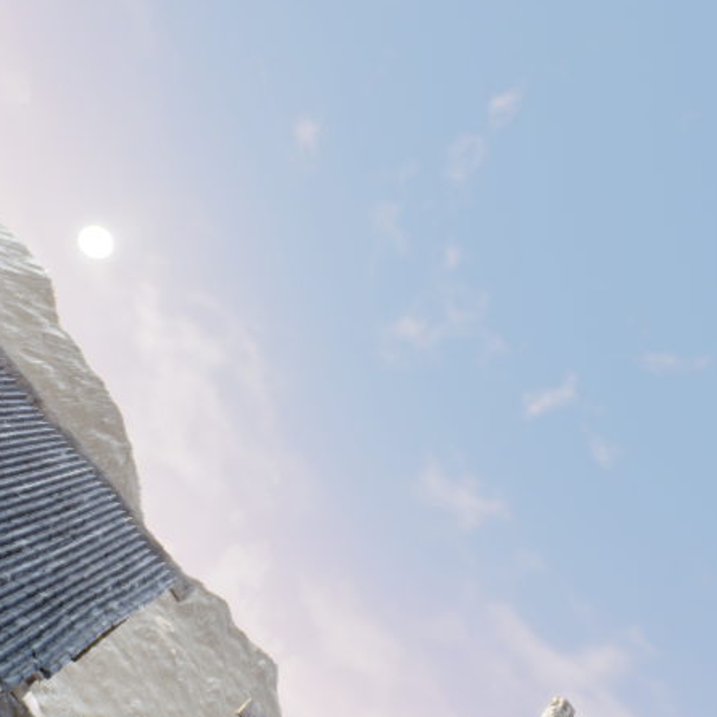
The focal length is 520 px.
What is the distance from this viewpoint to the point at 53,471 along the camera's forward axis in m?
9.58

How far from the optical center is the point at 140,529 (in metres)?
10.2

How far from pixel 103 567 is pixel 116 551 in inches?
21.9

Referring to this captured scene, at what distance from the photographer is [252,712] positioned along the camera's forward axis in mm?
9964

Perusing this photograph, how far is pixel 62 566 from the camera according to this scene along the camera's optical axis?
26.9ft

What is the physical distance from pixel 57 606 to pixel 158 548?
2.62 m

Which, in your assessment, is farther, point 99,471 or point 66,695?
point 66,695

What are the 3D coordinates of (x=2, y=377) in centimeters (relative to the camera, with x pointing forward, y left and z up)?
(1050, 717, -49)

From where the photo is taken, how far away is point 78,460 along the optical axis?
409 inches

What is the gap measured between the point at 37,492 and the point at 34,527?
840 mm

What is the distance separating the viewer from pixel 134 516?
33.8 ft

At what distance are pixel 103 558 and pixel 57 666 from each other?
229cm

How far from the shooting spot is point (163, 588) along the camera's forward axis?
31.2 ft

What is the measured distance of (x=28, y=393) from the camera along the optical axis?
35.0ft

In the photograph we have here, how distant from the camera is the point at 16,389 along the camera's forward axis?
10.5 m

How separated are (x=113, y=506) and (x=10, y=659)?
12.1 ft

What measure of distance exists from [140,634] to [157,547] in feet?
271

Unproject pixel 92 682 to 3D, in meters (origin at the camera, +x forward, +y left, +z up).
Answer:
(54.11, 29.41, -36.15)

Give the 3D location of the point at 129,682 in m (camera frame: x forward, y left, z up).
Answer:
(62.13, 29.11, -41.56)
